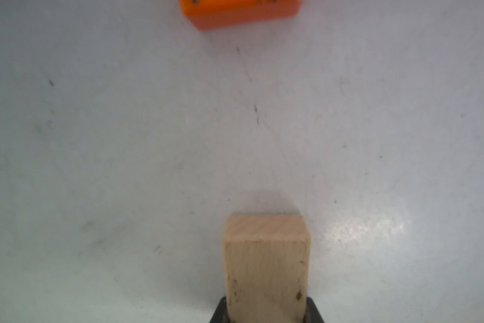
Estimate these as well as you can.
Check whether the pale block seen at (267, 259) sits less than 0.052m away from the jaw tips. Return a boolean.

true

